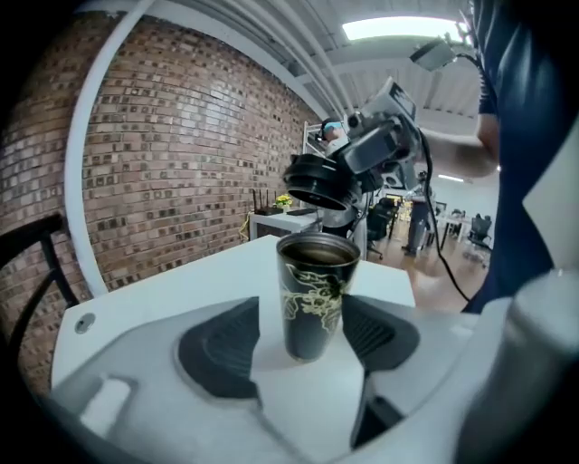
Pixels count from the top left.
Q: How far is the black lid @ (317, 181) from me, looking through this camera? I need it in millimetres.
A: I'd estimate 118 mm.
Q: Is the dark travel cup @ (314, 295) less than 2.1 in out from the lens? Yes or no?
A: No
